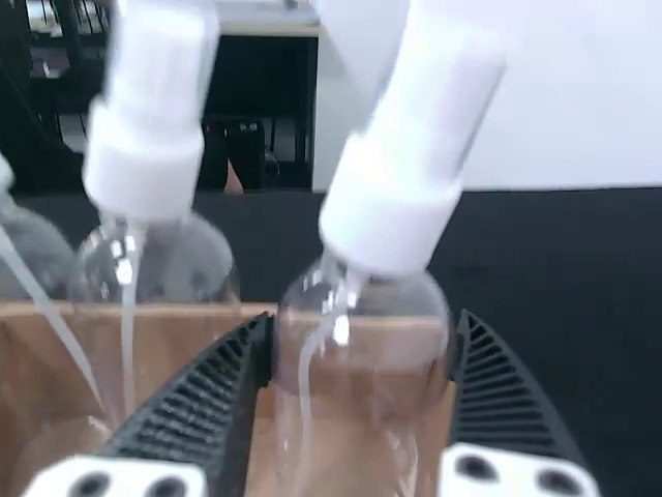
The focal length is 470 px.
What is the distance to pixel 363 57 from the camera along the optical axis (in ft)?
5.282

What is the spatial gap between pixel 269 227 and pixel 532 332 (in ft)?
0.539

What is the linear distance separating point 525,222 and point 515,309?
0.265ft

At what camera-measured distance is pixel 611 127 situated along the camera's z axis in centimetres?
65.9

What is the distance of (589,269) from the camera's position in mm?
268

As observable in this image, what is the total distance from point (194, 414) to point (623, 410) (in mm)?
187

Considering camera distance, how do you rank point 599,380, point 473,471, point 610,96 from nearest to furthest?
point 473,471
point 599,380
point 610,96

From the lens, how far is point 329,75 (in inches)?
66.19

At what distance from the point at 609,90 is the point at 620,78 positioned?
2.2cm

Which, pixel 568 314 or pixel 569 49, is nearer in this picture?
pixel 568 314

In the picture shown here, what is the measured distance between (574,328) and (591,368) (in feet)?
0.077

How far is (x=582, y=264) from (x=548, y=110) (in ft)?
1.880

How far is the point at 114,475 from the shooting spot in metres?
0.073

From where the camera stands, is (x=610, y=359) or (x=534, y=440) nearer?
(x=534, y=440)

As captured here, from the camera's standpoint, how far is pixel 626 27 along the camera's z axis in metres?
0.598

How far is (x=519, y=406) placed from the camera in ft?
0.295

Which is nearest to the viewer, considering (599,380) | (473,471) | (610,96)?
(473,471)

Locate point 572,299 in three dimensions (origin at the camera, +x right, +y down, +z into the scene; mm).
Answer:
(130, 31, 248)

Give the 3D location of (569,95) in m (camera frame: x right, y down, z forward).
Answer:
(0.367, -0.219, 0.707)

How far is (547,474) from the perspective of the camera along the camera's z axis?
74 mm

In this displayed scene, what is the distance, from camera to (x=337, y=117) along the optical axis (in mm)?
1754

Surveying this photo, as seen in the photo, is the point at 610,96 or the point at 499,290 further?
the point at 610,96

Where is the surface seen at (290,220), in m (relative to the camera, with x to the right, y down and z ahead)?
(-0.023, -0.014, 0.312)
